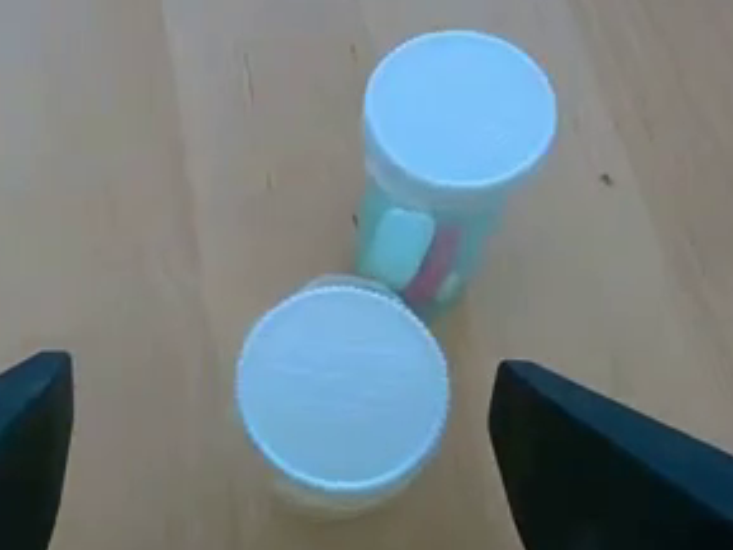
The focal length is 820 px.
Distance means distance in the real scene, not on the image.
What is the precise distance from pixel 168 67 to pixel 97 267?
0.053 m

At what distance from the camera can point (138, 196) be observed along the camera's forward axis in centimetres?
17.8

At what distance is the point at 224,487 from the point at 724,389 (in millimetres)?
98

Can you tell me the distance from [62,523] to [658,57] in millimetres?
165

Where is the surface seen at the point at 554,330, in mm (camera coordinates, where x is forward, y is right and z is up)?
(174, 36, -11)

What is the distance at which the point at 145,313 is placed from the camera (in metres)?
0.168

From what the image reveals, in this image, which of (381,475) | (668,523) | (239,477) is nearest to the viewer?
(668,523)

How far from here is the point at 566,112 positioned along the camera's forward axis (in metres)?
0.194

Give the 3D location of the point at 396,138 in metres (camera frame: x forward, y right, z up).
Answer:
(0.119, 0.004, 0.020)

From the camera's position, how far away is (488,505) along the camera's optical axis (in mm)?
161

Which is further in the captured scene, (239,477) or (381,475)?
(239,477)

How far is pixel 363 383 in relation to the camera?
0.348ft

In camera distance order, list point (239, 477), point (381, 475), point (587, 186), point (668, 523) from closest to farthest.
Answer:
1. point (668, 523)
2. point (381, 475)
3. point (239, 477)
4. point (587, 186)

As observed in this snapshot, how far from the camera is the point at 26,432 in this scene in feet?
0.265

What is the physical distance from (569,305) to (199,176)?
8.3cm

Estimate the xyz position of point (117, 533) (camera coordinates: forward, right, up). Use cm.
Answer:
(15.2, -4.7, -5.0)

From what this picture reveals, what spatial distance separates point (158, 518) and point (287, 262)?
5.8 centimetres

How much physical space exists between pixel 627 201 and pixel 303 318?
0.102m

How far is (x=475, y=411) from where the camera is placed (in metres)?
0.167

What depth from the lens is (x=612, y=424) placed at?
88 millimetres

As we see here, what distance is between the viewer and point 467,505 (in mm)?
160

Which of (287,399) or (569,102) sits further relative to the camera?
(569,102)

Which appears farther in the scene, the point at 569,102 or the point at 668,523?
the point at 569,102
